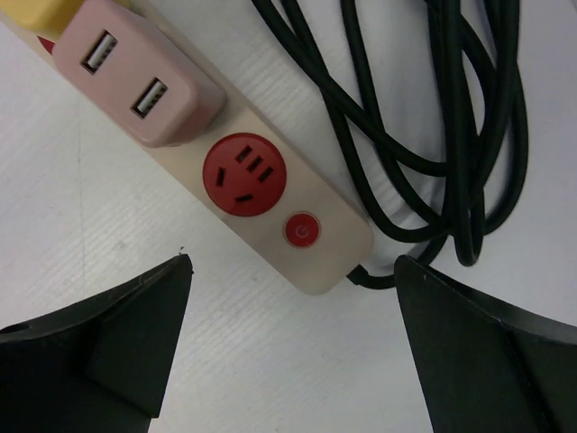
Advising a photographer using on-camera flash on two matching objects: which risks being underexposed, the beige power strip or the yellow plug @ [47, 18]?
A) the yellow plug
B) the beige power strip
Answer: B)
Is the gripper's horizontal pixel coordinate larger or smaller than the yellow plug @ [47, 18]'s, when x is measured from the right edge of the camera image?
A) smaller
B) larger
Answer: A)
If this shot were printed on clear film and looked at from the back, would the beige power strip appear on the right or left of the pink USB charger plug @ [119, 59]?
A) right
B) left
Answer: B)
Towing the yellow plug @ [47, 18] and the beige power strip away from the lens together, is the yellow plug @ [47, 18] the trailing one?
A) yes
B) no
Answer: A)
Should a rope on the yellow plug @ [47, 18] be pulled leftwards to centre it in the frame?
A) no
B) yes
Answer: A)
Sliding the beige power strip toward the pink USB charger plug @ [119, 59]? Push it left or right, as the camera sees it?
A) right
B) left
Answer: B)
